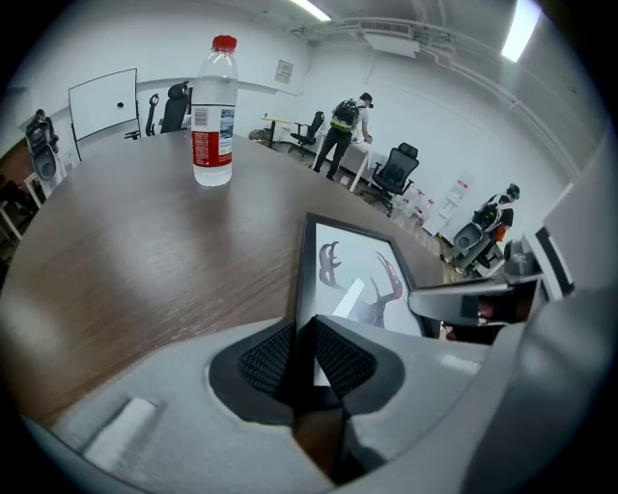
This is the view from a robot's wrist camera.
- farther object (the point at (266, 141) | the point at (253, 185)): the point at (266, 141)
- camera depth of the point at (296, 322): 0.11 m
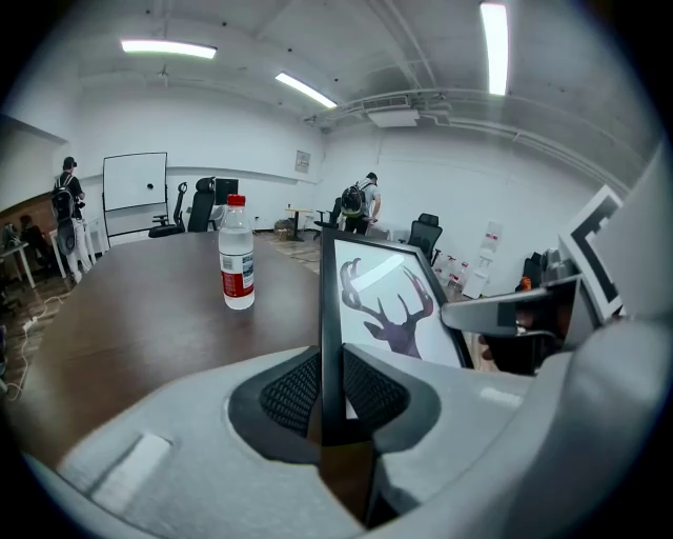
- farther object (the point at (262, 156) | the point at (354, 375)): the point at (262, 156)
- camera depth of the point at (467, 261): 2.33 m
